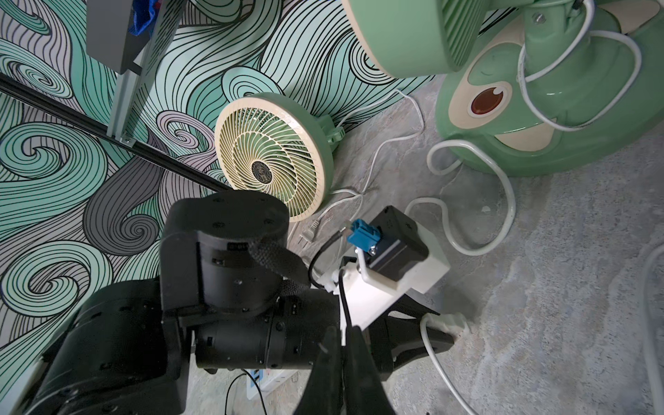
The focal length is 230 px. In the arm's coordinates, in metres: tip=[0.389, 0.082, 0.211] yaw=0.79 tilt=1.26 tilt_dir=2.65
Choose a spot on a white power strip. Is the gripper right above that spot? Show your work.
White power strip: pixel (270, 378)
Spot straight below the gripper: (489, 377)
Offset right in the image ≈ -0.296 m
Offset up in the image ≈ 0.011 m
Image right, in the arm's axes = (cos(yaw), sin(yaw)) = (cos(0.79), sin(0.79)) = (0.704, 0.710)
Image up, in the arm's axes = (-sin(yaw), cos(yaw)) = (-0.710, 0.704)
Move = offset right × image right + offset up × image up = -0.296 × (0.704, 0.710) + 0.011 × (-0.710, 0.704) = (-0.216, -0.202) m
New position = tip + move = (0.389, 0.082) + (-0.216, -0.202) = (0.173, -0.120) m
Length of the move = √((-0.216)² + (-0.202)²) = 0.296 m
Lined up (within 0.02 m)? 0.296 ≥ 0.02, so no
